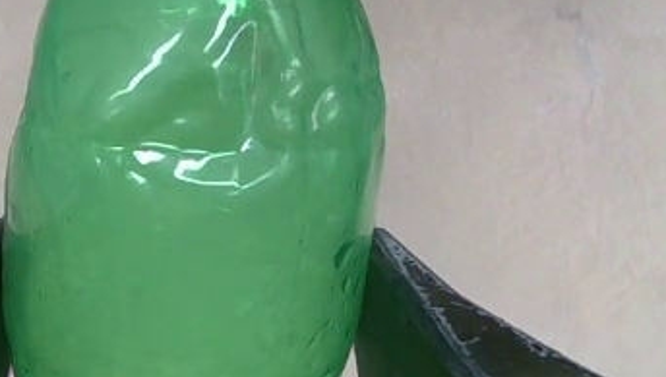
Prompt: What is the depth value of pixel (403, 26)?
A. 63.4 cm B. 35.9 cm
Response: B

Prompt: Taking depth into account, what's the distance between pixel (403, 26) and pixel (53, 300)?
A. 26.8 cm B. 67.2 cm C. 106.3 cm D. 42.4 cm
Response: A

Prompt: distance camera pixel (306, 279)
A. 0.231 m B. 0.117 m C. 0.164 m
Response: B

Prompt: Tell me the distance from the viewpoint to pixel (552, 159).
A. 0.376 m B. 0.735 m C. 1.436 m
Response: A

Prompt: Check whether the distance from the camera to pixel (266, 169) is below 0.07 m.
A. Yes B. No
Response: B

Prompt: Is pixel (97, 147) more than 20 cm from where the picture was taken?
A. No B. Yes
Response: A

